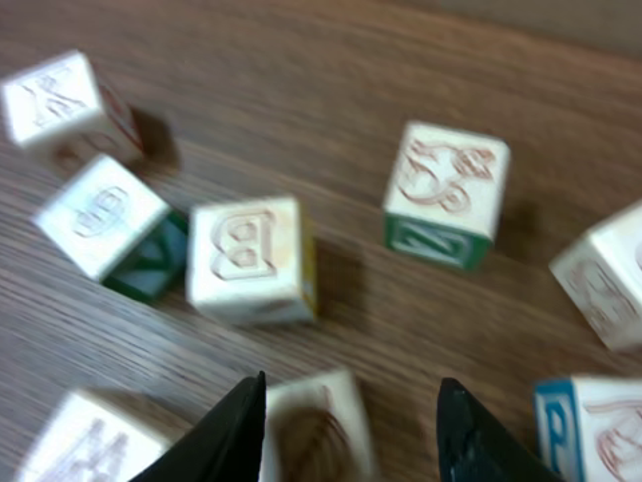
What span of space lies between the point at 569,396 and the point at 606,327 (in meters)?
0.034

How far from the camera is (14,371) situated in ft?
0.488

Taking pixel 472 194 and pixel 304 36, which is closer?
pixel 472 194

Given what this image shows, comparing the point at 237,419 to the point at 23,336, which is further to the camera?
the point at 23,336

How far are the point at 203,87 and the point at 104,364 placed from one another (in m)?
0.113

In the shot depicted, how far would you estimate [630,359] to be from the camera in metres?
0.124

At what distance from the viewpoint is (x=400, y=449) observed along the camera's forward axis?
0.124m

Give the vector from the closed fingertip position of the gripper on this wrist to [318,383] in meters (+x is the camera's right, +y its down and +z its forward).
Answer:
(-0.007, -0.001, 0.008)

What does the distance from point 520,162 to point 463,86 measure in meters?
0.040

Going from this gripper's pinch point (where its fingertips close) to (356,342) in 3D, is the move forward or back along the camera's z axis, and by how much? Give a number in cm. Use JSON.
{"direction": "forward", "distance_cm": 4.2}

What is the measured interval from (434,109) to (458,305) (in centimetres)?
7.7

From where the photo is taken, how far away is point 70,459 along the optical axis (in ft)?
0.348

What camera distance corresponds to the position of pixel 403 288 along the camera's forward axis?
0.462 ft

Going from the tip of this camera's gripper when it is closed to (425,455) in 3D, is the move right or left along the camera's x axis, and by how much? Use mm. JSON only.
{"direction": "right", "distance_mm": 24}

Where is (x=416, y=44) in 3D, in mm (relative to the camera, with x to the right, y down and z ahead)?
(40, -82, 178)

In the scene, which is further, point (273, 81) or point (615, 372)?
point (273, 81)

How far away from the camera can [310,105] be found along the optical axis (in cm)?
17.3

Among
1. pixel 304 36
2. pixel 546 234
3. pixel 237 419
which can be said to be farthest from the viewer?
pixel 304 36

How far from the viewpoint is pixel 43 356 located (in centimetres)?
14.9

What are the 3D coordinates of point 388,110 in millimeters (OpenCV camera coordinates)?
(27, -51, 168)

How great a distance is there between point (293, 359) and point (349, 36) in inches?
5.30

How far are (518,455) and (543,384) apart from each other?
0.218ft

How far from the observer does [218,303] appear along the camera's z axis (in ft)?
0.385

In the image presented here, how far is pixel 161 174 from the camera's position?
0.170m

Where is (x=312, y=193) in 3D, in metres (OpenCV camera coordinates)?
(-0.003, -0.017, 0.158)

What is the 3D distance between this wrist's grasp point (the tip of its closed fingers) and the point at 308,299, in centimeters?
3.6

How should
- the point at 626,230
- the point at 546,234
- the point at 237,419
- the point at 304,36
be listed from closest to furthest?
the point at 237,419 < the point at 626,230 < the point at 546,234 < the point at 304,36
